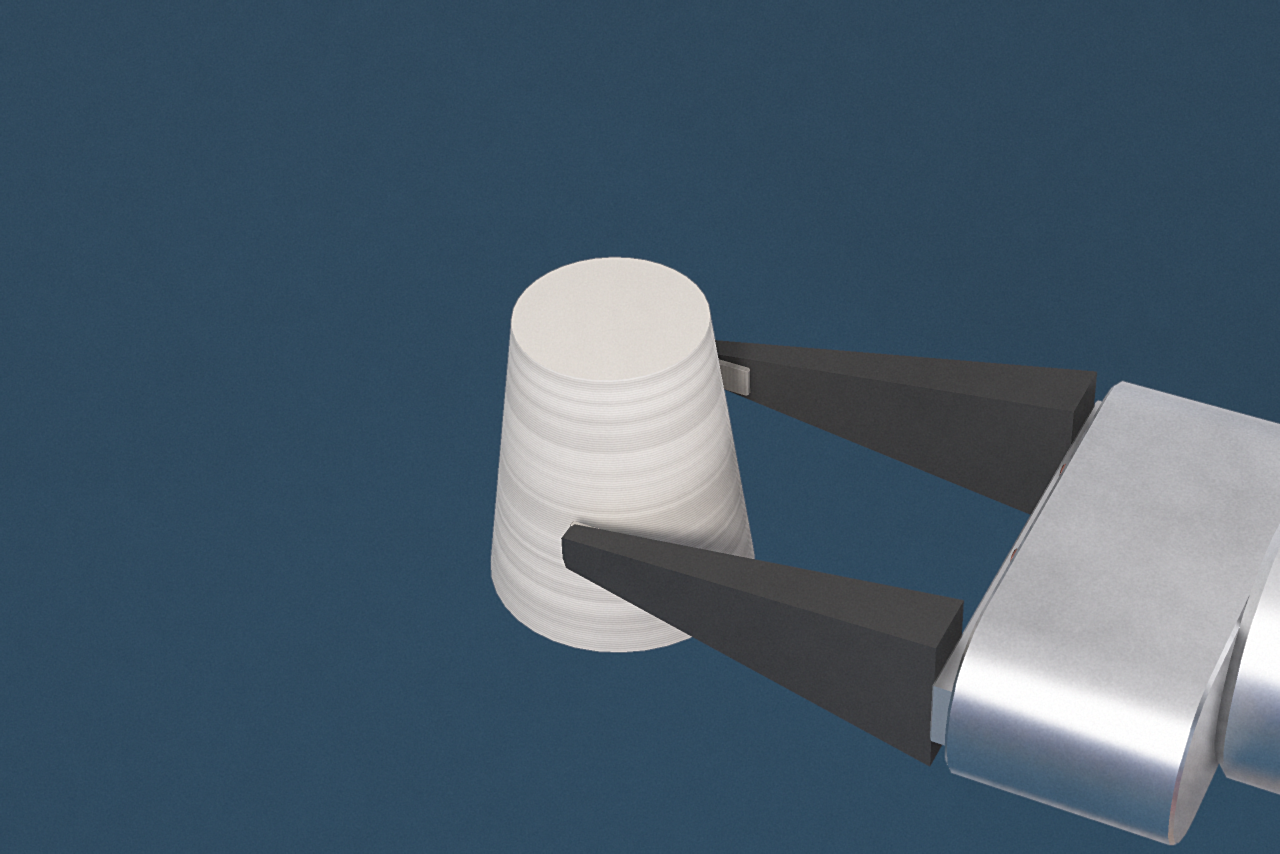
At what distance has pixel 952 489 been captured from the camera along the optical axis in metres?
2.558

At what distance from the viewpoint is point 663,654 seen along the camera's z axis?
2385mm

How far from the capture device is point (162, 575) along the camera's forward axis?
2.440 metres

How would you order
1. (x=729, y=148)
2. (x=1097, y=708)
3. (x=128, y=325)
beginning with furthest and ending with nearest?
1. (x=729, y=148)
2. (x=128, y=325)
3. (x=1097, y=708)

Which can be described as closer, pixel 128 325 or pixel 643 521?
pixel 643 521

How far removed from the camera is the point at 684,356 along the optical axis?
70.5cm

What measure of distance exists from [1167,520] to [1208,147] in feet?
7.805

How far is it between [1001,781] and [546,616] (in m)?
0.142

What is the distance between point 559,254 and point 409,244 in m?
0.149

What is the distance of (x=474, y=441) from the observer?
2588mm

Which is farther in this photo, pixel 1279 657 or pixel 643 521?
pixel 643 521

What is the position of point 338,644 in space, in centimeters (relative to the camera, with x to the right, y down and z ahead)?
(-25.3, 18.2, 238.2)

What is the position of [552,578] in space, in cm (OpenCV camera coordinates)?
(-2.3, 3.9, 73.8)

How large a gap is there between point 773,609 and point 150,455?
1938mm

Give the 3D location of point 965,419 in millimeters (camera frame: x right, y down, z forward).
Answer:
(84, -2, 736)

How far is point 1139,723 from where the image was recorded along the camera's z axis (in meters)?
0.638

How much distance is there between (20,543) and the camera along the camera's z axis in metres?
2.465

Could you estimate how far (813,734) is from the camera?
232.0cm

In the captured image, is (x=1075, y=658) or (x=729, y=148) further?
(x=729, y=148)

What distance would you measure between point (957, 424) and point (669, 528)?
8.0cm

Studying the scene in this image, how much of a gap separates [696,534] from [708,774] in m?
1.570

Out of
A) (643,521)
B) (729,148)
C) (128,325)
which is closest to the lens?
(643,521)

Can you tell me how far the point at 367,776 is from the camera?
2269 mm
